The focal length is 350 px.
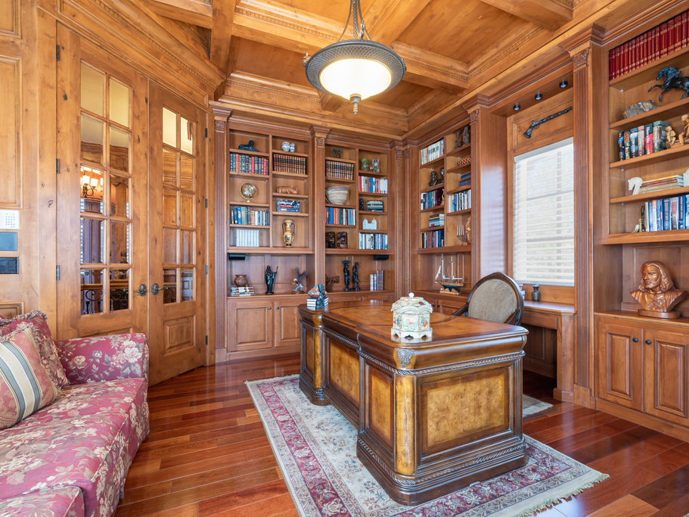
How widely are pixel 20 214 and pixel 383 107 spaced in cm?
426

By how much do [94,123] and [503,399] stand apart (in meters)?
3.57

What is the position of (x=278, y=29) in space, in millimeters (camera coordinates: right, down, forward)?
(-594, -2071, 3193)

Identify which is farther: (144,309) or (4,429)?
(144,309)

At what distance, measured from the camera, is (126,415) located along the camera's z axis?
1788mm

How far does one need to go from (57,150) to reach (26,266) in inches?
33.8

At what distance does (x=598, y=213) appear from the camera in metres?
2.81

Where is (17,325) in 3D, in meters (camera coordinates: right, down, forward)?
(-1.77, 0.36, 1.93)

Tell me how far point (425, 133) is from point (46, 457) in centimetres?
499

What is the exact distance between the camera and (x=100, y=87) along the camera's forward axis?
2.93 metres

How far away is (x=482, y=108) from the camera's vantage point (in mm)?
3898

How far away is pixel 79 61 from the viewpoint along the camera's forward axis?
2.74 m

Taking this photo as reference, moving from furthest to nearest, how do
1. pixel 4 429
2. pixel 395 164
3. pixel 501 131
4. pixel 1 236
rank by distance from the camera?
pixel 395 164, pixel 501 131, pixel 1 236, pixel 4 429

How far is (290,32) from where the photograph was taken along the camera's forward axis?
10.6 ft

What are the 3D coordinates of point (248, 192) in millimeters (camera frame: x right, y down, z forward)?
(-1253, -860, 4612)

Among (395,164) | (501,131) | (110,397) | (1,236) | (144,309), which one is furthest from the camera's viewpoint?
(395,164)

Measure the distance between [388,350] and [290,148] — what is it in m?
3.81

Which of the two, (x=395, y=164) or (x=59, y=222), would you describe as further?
(x=395, y=164)

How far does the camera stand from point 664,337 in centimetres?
234

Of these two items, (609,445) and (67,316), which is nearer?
(609,445)

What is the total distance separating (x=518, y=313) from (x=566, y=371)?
786 mm

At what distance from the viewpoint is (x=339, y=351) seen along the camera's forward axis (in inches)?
101

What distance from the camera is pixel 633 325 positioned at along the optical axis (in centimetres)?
252
